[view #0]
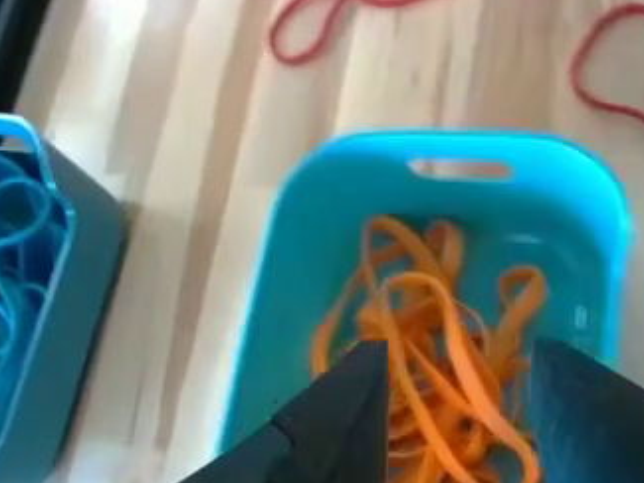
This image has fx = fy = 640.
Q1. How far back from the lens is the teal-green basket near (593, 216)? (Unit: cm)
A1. 17.9

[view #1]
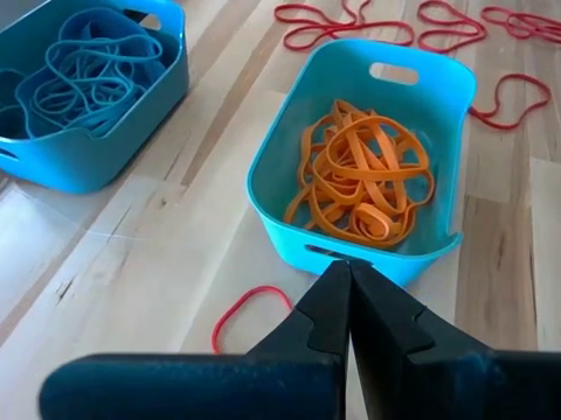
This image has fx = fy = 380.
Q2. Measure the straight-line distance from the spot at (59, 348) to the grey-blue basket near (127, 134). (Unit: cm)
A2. 13.1

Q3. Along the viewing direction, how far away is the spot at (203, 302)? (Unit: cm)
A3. 21.1

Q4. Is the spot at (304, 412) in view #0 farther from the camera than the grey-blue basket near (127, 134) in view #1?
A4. Nope

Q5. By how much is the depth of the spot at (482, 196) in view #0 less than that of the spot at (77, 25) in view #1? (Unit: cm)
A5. 8.9

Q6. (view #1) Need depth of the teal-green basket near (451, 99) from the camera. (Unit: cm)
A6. 23.8

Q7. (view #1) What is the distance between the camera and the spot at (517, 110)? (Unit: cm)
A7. 28.6

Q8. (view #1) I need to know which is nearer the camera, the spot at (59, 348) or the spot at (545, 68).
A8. spot at (59, 348)

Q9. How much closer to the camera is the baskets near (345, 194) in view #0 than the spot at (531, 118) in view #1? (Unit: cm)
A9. 6.8

